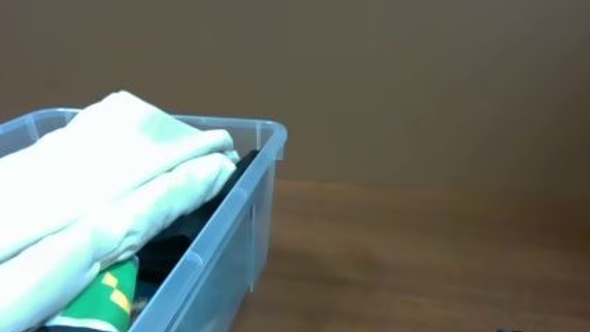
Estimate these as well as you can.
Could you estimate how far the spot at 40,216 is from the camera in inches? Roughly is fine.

11in

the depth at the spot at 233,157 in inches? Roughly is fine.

16in

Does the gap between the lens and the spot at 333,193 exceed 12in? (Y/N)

Y

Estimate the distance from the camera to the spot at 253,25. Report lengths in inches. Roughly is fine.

22in

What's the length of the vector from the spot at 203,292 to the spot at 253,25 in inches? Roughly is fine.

15in

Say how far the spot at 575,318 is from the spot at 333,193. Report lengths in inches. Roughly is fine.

12in

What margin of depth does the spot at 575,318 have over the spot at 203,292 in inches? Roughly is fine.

4in

